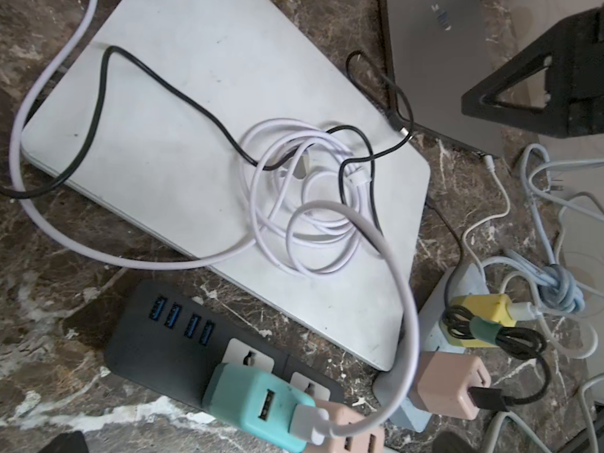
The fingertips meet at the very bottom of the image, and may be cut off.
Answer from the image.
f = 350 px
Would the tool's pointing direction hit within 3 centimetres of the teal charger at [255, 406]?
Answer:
no
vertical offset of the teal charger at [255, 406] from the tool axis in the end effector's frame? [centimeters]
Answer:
down: 4.1 centimetres
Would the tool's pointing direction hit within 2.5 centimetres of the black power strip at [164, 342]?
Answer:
no
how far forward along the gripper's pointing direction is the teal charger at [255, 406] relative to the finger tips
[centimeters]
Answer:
5.0 centimetres
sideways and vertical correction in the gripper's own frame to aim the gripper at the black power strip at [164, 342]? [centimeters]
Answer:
left: 4.8 centimetres / down: 3.7 centimetres
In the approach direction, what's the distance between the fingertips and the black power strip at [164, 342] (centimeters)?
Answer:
8.5 centimetres
